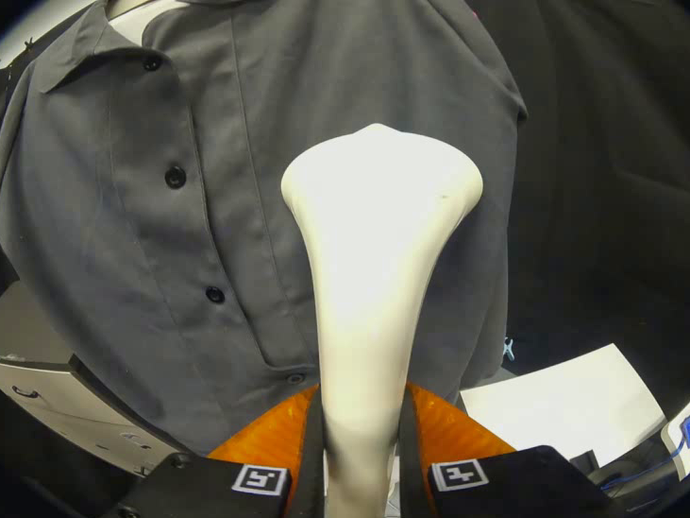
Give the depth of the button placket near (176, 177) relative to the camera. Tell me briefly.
Maybe 16.2 cm.

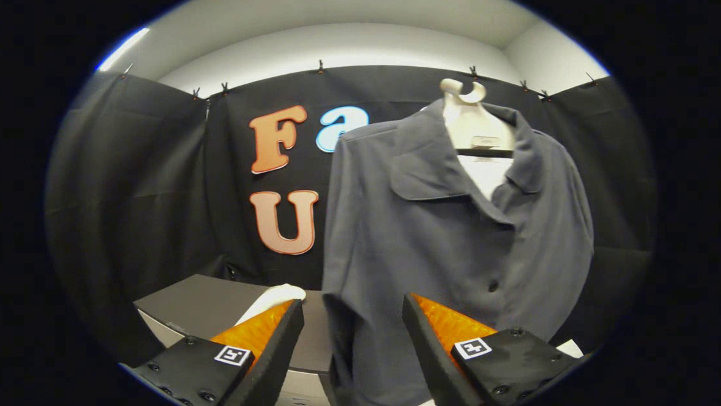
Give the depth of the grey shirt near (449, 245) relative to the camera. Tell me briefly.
Maybe 22.4 cm.

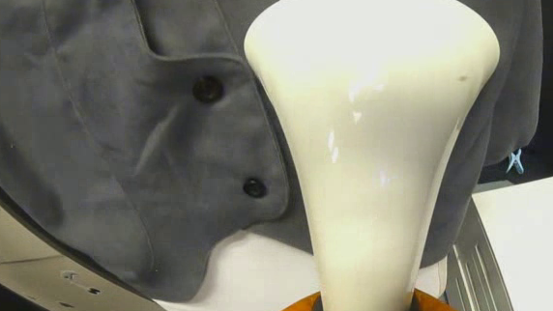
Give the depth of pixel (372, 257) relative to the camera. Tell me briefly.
Maybe 10.5 cm.

